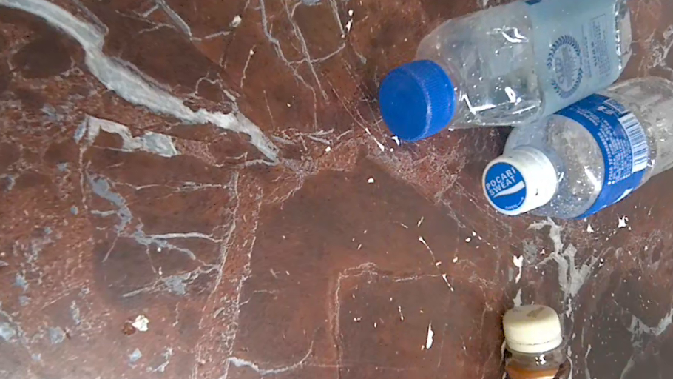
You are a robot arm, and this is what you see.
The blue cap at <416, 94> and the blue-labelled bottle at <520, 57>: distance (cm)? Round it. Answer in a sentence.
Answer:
The actual distance between the blue cap at <416, 94> and the blue-labelled bottle at <520, 57> is close to 5 centimeters.
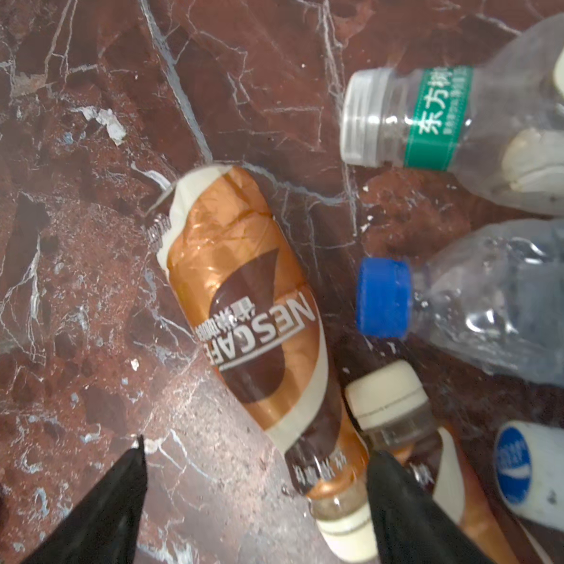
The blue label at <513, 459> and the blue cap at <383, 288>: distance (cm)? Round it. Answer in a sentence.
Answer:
The actual distance between the blue label at <513, 459> and the blue cap at <383, 288> is close to 7 centimeters.
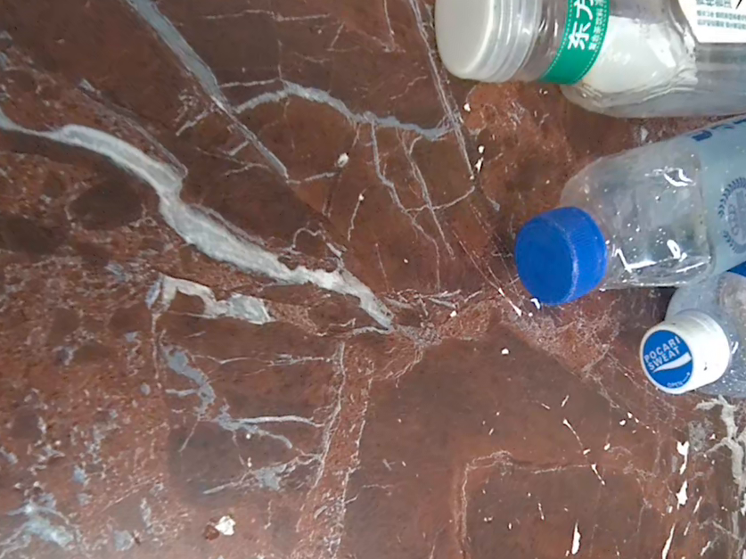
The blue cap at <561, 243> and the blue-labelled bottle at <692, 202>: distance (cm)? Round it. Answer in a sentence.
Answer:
The actual distance between the blue cap at <561, 243> and the blue-labelled bottle at <692, 202> is close to 6 centimeters.
